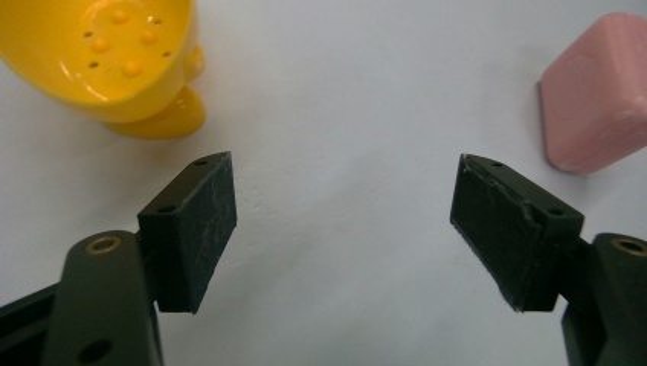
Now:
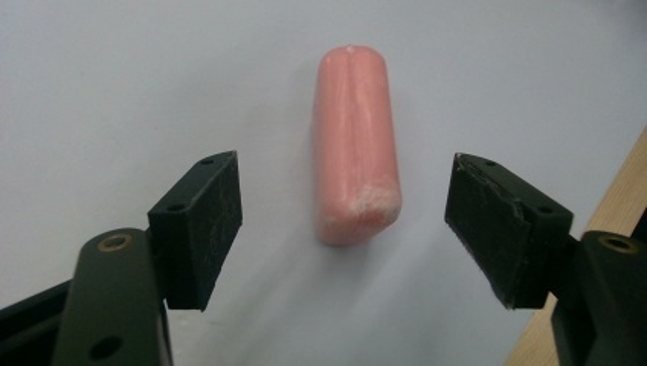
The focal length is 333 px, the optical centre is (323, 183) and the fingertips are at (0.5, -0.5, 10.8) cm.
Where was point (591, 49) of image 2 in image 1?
out of view
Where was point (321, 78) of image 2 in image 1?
[592, 34]
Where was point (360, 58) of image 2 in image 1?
[635, 22]
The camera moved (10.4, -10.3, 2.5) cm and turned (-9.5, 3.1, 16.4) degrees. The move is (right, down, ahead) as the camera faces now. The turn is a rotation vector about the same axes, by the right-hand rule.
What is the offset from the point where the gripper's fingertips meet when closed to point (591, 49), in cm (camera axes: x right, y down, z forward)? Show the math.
Match in image 1: out of view, so can't triangulate
Depth ≈ 22.5 cm
Right of the camera ≈ 18.3 cm
Down from the camera ≈ -9.2 cm
From the fingertips = (right, down, depth) − fingertips = (18.3, -9.2, 22.5) − (0.5, -0.5, 10.8) = (17.8, -8.7, 11.7) cm
Between the fingers? no
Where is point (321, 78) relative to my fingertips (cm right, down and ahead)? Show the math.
Match in image 1: (592, 34)
Lens distortion: small
Corrected for the turn = (592, 34) rotated by (9.5, -3.1, -16.4) degrees = (528, -106)
Disparity in x = 528 − 321 = 207 px
Pixels from centre = 528 − 323 = 205 px
Depth = (focal length × move right − pixels from centre × move ahead) / disparity = (333 × 10.4 − 205 × 2.5) / 207 = (3463.2 − 512.5) / 207 = 2950.7 / 207 = 14.3 cm
Right of the camera = (x − centre x) × depth / focal length = (321 − 323) × 14.3 / 333 = -0.1 cm
Down from the camera = (y − centre y) × depth / focal length = (78 − 183) × 14.3 / 333 = -4.5 cm
From the fingertips = (right, down, depth) − fingertips = (-0.1, -4.5, 14.3) − (0.5, -0.5, 10.8) = (-0.6, -4.0, 3.5) cm
Between the fingers? no
